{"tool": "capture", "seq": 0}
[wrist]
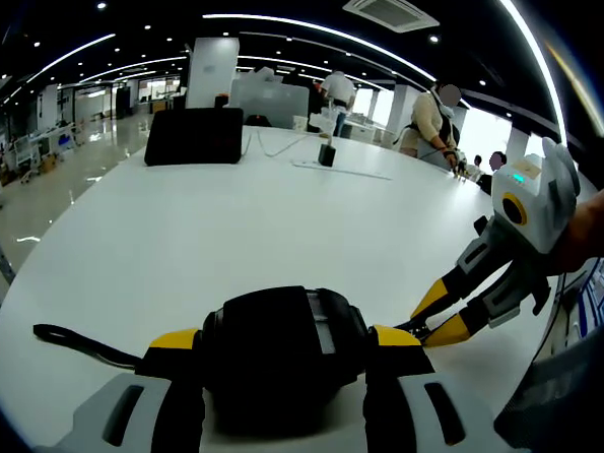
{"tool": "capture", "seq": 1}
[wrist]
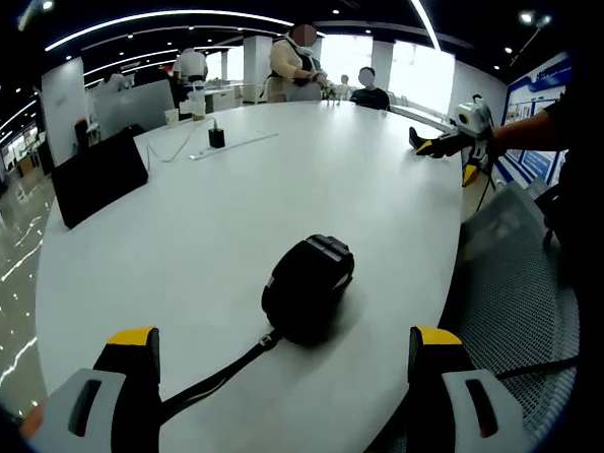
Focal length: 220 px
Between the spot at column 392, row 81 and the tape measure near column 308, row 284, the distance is 5.51 meters.
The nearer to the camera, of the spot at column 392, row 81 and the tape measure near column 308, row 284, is the tape measure near column 308, row 284.
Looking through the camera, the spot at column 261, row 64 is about 4.23 meters away.
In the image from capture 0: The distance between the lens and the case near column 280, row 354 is 0.07 meters.
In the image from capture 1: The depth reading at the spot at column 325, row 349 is 0.18 meters.
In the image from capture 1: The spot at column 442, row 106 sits 3.44 meters from the camera.
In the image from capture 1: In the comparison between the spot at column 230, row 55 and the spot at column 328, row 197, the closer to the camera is the spot at column 328, row 197.
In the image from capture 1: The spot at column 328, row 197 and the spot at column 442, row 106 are 5.07 meters apart.
